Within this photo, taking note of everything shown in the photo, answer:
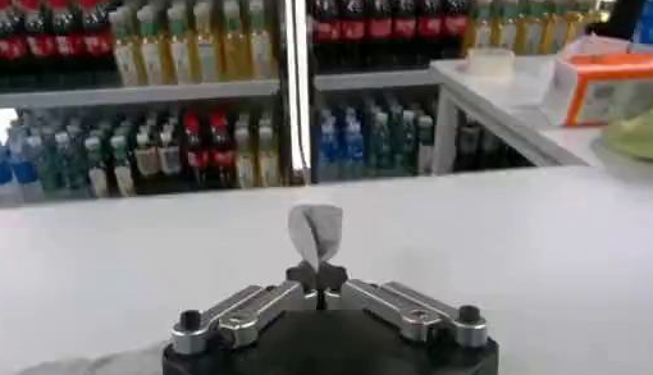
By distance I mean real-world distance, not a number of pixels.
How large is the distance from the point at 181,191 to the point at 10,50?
568mm

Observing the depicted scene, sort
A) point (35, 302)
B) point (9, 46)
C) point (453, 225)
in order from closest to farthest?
1. point (35, 302)
2. point (453, 225)
3. point (9, 46)

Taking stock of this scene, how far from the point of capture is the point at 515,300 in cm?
33.7

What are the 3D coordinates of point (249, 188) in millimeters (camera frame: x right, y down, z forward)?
(-238, 4, 1289)

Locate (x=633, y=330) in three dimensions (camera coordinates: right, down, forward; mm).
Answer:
(218, 102, 310)

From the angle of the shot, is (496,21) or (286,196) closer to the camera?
(286,196)

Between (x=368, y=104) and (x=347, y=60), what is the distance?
0.20m

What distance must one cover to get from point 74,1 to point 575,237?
123.2 cm

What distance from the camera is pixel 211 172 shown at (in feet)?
4.14

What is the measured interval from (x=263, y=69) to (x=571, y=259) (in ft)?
3.12

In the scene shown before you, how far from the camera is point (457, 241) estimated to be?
40.4 centimetres

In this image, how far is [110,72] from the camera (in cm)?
112.7

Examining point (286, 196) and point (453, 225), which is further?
point (286, 196)

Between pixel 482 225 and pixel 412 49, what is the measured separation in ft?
2.92

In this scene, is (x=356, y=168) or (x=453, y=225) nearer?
(x=453, y=225)

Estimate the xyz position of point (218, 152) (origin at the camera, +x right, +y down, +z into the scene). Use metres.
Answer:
(-0.318, -0.101, 1.228)

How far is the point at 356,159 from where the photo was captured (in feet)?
4.24

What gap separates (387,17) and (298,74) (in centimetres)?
31.3

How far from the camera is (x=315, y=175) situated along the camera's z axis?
1.26 meters

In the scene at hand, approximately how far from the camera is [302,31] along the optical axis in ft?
3.29

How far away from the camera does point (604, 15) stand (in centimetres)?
123.0

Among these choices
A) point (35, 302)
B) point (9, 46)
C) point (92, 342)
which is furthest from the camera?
point (9, 46)

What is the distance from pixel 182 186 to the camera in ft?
4.16
